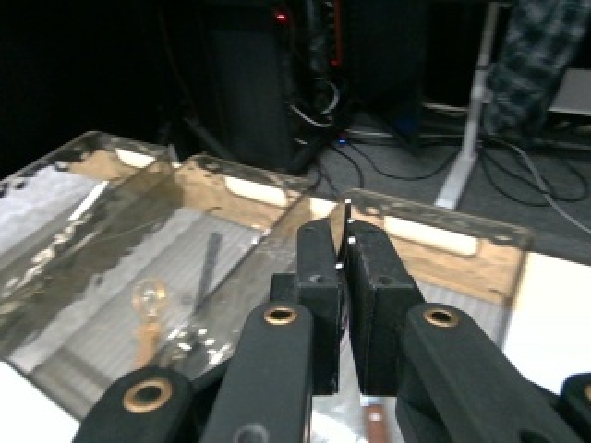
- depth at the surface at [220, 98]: 57.2 in
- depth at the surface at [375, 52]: 65.4 in
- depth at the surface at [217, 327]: 12.2 in
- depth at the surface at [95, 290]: 15.2 in
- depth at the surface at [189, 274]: 16.4 in
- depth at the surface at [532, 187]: 58.3 in
